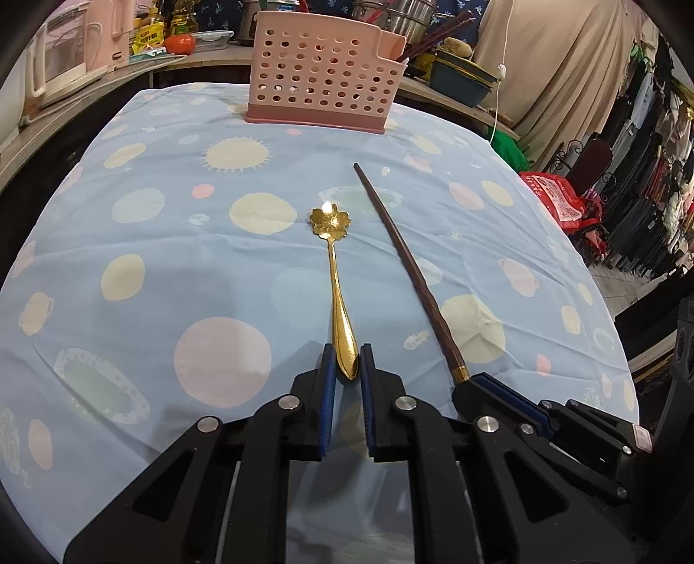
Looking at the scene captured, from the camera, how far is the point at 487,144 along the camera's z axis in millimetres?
482

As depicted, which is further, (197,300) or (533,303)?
(533,303)

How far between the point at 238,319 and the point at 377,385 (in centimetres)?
7.8

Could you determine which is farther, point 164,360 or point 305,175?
point 305,175

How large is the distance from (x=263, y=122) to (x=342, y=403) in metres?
0.307

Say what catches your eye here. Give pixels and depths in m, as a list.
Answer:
- gold spoon [336, 286]: 0.153 m

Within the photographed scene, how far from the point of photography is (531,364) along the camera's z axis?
0.154 m

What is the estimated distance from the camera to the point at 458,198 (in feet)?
0.846

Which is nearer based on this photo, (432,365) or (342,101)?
(432,365)

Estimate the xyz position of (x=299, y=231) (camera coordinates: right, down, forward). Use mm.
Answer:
(-32, -34, 175)

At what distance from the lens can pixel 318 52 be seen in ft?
0.693

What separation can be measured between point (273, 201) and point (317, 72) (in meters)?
0.185

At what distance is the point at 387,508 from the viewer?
89mm

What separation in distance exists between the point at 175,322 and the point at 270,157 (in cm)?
17.4

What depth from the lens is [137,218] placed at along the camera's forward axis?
0.482 ft

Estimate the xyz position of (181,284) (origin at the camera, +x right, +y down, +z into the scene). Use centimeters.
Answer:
(-9.3, 0.2, 13.0)

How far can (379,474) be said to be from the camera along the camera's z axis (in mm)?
99

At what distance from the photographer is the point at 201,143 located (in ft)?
0.718
